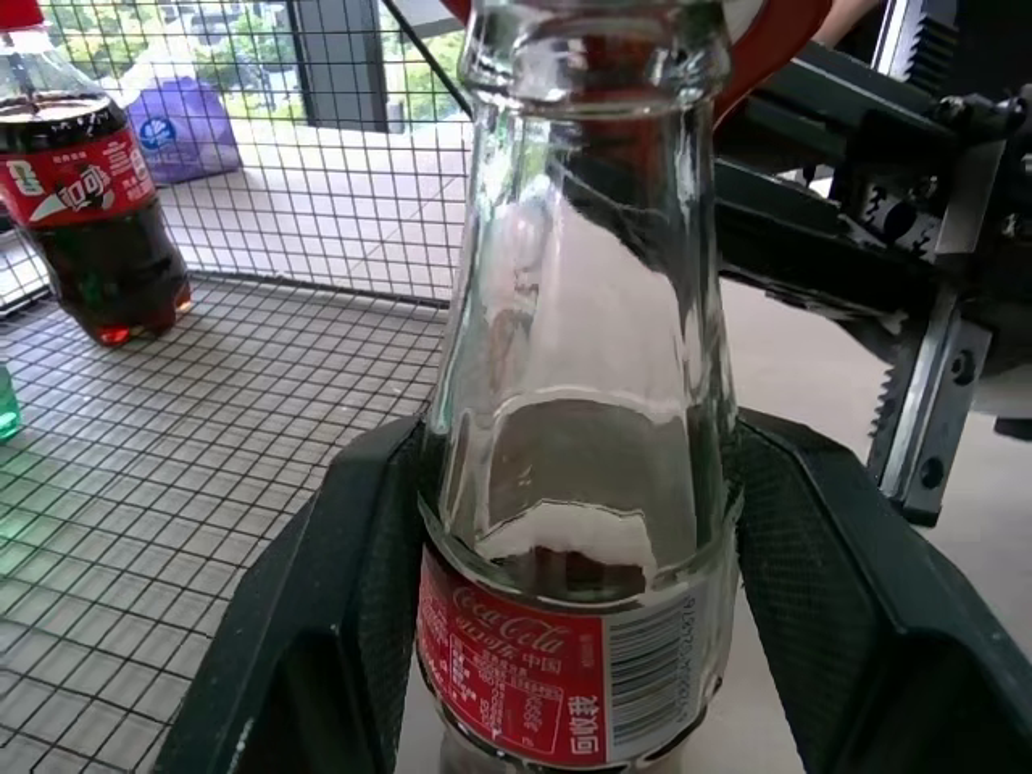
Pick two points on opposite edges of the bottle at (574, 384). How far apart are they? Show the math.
Physical size ≈ 3.6 cm
Opposite edges: (438, 383), (728, 386)
Size in the image = √((728 - 438)² + (386 - 383)²) = 290 px
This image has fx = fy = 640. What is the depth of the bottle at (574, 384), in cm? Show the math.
Depth = focal length × physical size / size in the image = 640 × 3.6 / 290 = 7.9 cm
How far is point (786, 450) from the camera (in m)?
0.08
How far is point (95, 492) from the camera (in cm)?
23.3
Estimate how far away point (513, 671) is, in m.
0.08
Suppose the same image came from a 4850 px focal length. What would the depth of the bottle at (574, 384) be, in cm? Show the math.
Depth = focal length × physical size / size in the image = 4850 × 3.6 / 290 = 60.2 cm
